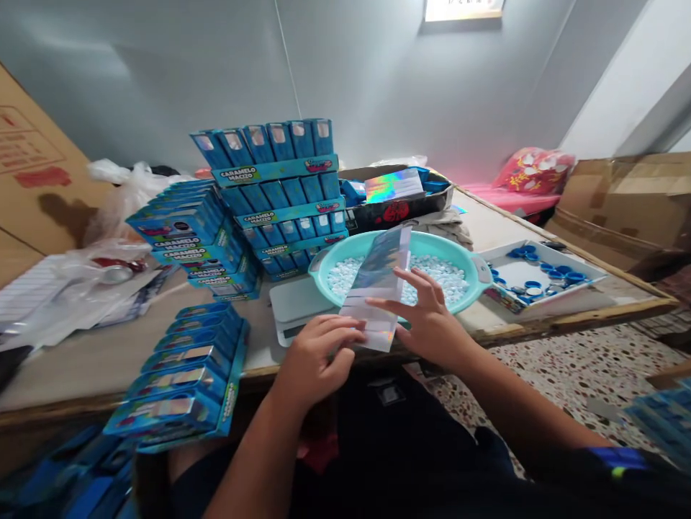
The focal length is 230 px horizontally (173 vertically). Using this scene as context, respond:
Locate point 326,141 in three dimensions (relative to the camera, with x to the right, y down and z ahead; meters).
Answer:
(-0.032, -0.265, 0.384)

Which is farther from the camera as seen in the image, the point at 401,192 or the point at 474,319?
the point at 401,192

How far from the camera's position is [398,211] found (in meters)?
0.617

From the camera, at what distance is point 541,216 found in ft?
4.262

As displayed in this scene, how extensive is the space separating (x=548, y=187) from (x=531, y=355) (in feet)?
3.805

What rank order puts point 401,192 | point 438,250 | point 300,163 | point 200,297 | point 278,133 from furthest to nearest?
point 401,192, point 200,297, point 438,250, point 300,163, point 278,133

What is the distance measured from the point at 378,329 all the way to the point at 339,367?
0.264 feet

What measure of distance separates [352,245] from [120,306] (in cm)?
55.3

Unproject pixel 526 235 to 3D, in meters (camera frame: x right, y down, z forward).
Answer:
(0.518, -0.090, 0.642)

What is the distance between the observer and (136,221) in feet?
0.994

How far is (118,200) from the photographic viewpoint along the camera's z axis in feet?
2.246

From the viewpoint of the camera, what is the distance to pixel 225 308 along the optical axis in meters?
0.399

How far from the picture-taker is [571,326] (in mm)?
406

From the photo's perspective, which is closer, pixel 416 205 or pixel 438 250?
pixel 438 250

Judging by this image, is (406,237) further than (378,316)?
Yes

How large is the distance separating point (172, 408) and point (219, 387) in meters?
0.065

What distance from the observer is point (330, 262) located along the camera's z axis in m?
0.493

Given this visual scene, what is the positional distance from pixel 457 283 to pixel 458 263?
0.256 ft

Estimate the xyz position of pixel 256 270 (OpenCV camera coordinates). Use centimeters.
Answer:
(-21.5, 3.5, 56.2)

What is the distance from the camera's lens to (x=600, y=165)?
39.01 inches

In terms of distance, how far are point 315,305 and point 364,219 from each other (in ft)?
1.066

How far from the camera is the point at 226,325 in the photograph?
378mm

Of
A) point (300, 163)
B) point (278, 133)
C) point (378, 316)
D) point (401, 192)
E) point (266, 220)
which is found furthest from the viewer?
point (401, 192)
